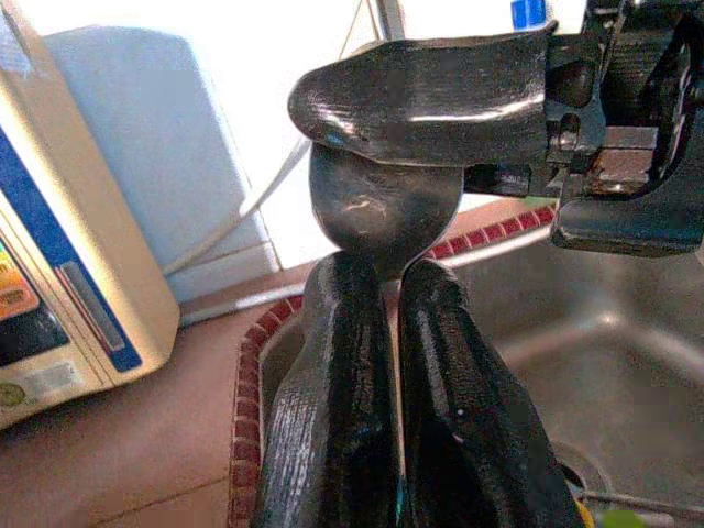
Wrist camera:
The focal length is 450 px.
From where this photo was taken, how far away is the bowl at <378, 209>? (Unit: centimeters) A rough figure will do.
11
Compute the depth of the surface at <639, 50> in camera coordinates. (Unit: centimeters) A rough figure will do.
8
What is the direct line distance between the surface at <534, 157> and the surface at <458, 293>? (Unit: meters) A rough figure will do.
0.03
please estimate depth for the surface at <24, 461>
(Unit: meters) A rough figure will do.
0.30
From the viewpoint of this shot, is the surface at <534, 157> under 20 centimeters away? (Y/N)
Y
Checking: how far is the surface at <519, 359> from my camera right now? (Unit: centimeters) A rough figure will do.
47
